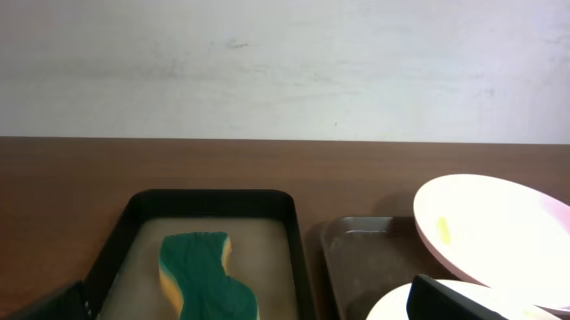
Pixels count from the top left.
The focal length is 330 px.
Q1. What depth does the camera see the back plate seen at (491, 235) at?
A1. Around 14.8 in.

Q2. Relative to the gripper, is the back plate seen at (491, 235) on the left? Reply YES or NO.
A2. NO

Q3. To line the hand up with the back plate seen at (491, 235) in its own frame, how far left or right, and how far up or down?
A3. Right 11.1 in / down 5.9 in.

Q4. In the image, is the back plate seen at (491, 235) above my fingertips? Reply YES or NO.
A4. YES.

